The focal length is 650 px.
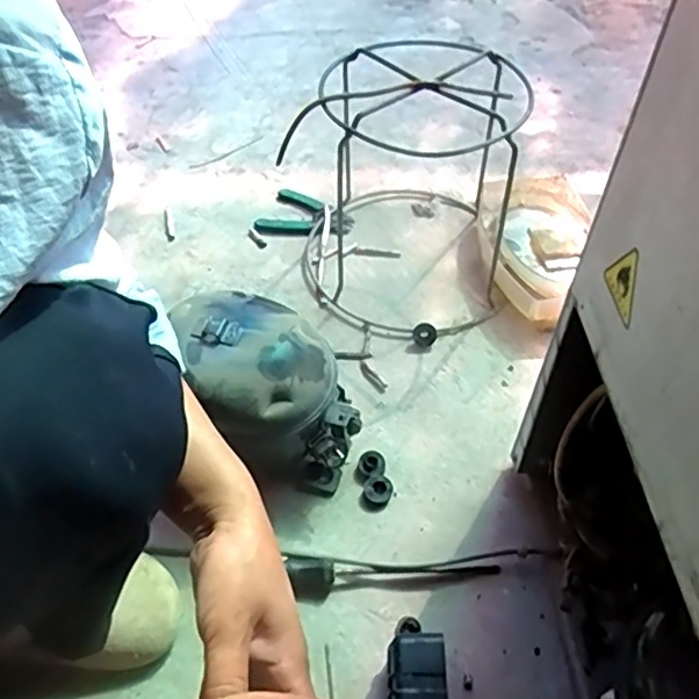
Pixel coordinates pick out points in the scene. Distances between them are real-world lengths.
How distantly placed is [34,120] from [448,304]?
2.063 feet

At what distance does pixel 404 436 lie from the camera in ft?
2.294

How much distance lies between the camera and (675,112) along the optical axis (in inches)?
12.29

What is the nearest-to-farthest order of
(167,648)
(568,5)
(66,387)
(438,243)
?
(66,387), (167,648), (438,243), (568,5)

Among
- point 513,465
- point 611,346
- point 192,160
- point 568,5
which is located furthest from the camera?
point 568,5

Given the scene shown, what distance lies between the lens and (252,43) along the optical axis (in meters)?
1.243

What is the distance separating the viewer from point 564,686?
54.3 cm

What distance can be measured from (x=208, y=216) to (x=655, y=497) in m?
0.722

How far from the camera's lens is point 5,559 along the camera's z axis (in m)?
0.237

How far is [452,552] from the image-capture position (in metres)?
0.613

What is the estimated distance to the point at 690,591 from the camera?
1.077 ft

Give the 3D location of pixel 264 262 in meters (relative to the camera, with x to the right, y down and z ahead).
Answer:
(-0.113, -0.115, 0.869)

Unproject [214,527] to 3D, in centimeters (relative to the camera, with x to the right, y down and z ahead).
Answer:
(-8.1, 10.7, 39.1)

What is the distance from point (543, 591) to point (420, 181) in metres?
0.609

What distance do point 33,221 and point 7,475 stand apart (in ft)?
0.304

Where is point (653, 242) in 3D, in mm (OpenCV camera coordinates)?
(160, -57, 345)

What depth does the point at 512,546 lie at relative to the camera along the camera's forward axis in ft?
1.993

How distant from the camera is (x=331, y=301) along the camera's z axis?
31.86 inches

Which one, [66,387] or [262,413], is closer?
[66,387]

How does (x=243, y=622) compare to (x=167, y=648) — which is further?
(x=167, y=648)

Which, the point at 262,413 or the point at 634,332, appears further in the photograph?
the point at 262,413

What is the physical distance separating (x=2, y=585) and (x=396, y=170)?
2.785 feet

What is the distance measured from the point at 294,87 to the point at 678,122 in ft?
3.055
